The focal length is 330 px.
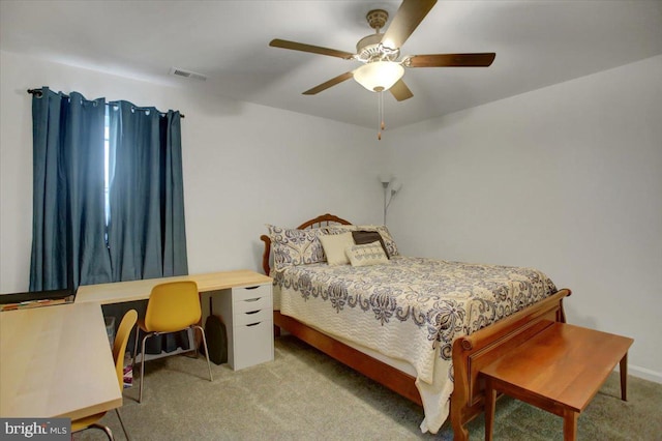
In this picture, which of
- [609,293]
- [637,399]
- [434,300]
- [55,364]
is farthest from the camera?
[609,293]

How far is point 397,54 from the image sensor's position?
6.40ft

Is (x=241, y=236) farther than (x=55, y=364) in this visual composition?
Yes

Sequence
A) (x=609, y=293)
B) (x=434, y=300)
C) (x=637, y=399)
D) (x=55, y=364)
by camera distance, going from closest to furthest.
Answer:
(x=55, y=364) → (x=434, y=300) → (x=637, y=399) → (x=609, y=293)

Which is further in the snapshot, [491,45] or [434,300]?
[491,45]

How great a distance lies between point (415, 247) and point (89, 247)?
352 centimetres

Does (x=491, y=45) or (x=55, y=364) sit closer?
(x=55, y=364)

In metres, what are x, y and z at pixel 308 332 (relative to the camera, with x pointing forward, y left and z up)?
(2.86, 0.19, -0.98)

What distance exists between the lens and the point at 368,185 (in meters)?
4.66

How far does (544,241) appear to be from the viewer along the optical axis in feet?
10.5

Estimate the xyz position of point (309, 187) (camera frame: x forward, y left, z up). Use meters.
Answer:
(4.06, 0.26, 0.40)

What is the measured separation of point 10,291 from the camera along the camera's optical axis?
8.00 ft

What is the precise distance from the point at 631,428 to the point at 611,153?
2.06 m

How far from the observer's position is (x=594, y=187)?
288 centimetres

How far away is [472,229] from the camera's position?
3.76 meters

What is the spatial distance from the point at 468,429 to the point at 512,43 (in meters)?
2.57

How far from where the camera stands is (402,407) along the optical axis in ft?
7.20

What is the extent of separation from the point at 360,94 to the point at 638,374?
3.39 metres

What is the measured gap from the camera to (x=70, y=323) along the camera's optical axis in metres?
1.58

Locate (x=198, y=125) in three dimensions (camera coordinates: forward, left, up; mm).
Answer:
(3221, 1303, 928)

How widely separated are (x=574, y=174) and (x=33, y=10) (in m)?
4.19

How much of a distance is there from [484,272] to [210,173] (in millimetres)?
2699

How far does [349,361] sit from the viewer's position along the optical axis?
7.86 ft
